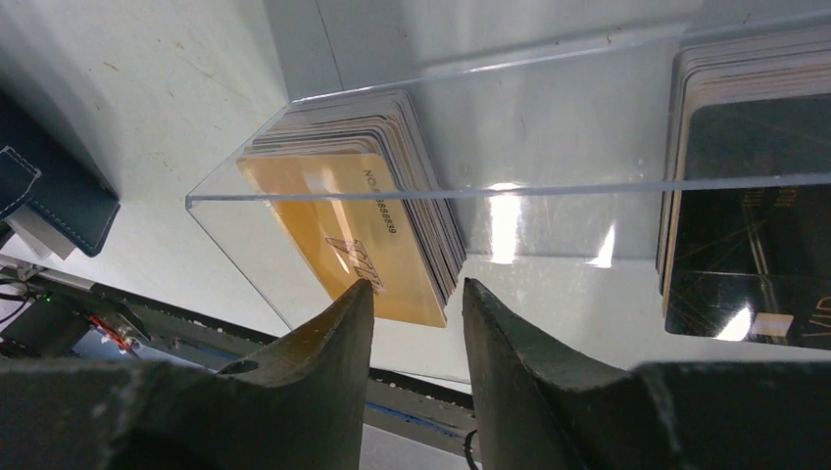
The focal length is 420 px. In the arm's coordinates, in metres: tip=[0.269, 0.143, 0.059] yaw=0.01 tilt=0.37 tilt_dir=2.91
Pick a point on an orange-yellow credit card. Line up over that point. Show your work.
Orange-yellow credit card: pixel (353, 237)
Where the gripper would land: (421, 276)
Offset right in the image ≈ -0.024 m
Offset up in the image ≈ 0.013 m
Image right, in the arm's axes = (cos(yaw), sin(yaw)) = (cos(0.01), sin(0.01)) = (1.000, 0.010)
Image up, in the arm's axes = (-sin(yaw), cos(yaw)) = (-0.010, 1.000)
Move = offset right * image right + offset up * image up = -0.024 * (1.000, 0.010) + 0.013 * (-0.010, 1.000) = (-0.024, 0.013) m
Goal = tip + move = (0.269, 0.143) + (-0.024, 0.013) = (0.245, 0.156) m
Length of the move = sqrt((-0.024)^2 + 0.013^2) = 0.027 m
Lined up to begin with (within 0.02 m)? 0.027 >= 0.02, so no
